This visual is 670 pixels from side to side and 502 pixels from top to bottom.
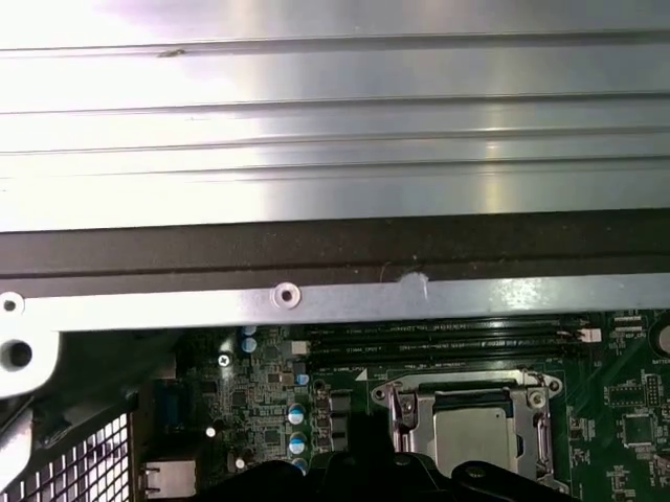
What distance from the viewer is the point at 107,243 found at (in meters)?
0.074

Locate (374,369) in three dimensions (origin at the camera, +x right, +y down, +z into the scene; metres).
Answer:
(0.022, 0.060, 0.221)

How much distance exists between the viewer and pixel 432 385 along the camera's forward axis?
220 millimetres

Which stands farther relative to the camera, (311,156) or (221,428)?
(311,156)

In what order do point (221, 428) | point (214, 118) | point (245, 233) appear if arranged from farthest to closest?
point (214, 118) → point (221, 428) → point (245, 233)

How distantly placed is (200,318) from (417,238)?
41 mm

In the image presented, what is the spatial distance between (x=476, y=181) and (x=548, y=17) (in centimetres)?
11.1

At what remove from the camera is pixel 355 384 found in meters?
0.221

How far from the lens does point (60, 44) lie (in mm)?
249

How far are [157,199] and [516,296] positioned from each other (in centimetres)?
23.0

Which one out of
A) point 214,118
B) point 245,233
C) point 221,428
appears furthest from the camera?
point 214,118

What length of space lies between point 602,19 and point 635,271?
10.21 inches

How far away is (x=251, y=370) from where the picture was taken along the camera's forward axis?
0.723 feet

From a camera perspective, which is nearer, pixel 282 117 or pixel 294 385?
pixel 294 385

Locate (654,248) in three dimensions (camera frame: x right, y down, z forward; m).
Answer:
(0.059, -0.002, 0.075)

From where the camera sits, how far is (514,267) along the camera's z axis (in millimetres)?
75

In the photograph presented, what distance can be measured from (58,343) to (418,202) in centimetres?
21.7

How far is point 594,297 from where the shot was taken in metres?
0.075

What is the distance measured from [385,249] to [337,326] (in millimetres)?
150

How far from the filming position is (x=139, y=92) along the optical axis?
9.92 inches

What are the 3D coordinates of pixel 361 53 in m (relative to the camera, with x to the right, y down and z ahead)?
(0.017, -0.126, 0.255)

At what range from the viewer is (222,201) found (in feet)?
0.835

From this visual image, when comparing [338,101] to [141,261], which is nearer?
[141,261]
